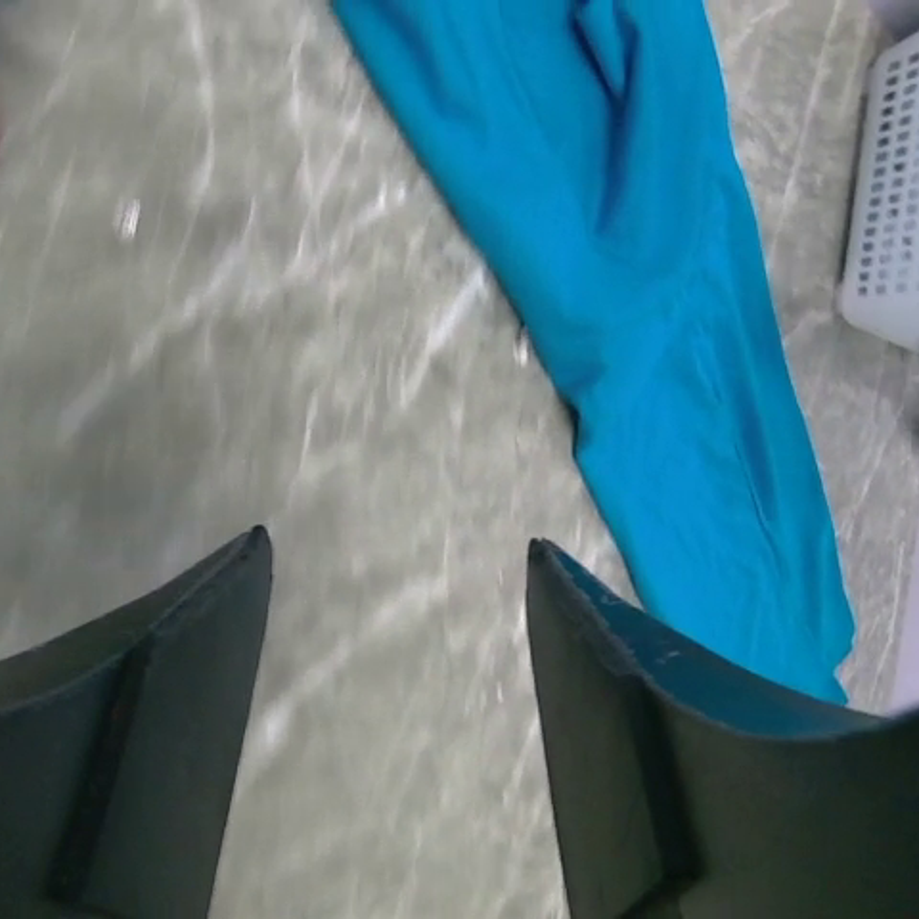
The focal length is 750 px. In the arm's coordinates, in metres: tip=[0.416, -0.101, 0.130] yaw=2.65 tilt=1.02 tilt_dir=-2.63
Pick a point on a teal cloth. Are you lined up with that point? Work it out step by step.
Teal cloth: pixel (563, 119)
Where the gripper would land if lowered straight down: (165, 493)
Offset right in the picture ~ 0.176 m
Offset up in the picture ~ 0.156 m
Picture right, in the arm's axes = (cos(yaw), sin(yaw)) = (cos(2.65), sin(2.65)) = (-0.882, 0.472)
Picture up, in the arm's axes = (-sin(yaw), cos(yaw)) = (-0.472, -0.882)
Move = offset right * picture right + offset up * picture up = 0.176 * (-0.882, 0.472) + 0.156 * (-0.472, -0.882) = (-0.229, -0.055) m
New position = tip + move = (0.416, -0.101) + (-0.229, -0.055) = (0.187, -0.156) m
Distance to move = sqrt((-0.229)**2 + (-0.055)**2) = 0.236 m
Lined up (within 0.02 m)? 0.236 >= 0.02, so no
